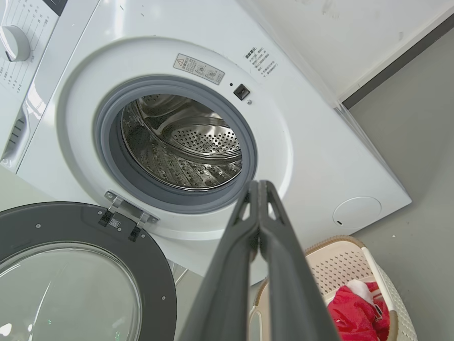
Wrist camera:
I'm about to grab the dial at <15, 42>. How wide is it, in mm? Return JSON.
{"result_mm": 38}
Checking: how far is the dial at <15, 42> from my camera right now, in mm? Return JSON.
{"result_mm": 387}
